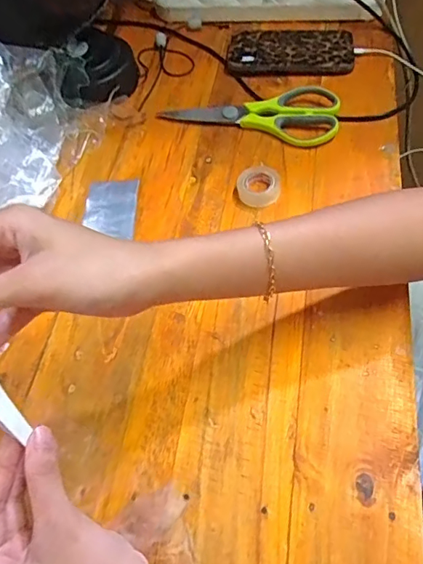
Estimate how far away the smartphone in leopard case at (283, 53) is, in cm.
58.1
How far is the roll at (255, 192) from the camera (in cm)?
47.0
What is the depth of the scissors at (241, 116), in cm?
52.6
